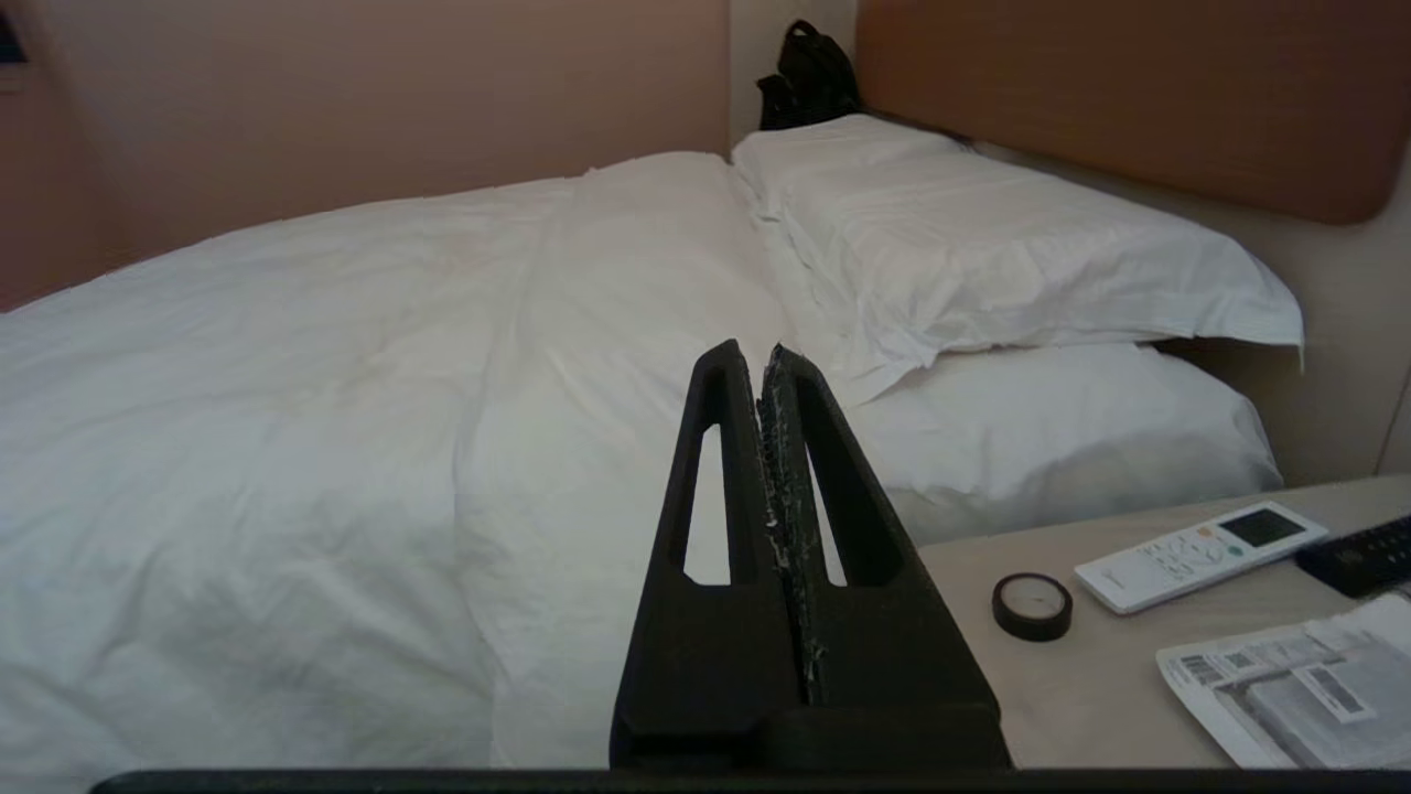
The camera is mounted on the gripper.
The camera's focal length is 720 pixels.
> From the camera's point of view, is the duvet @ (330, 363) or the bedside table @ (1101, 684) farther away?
The duvet.
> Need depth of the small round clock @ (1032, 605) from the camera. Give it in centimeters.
53.3 cm.
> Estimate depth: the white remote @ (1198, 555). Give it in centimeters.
54.2 cm.
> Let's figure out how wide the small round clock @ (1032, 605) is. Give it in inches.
2.2 in.
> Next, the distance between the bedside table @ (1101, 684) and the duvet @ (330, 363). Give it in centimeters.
88.7 cm.
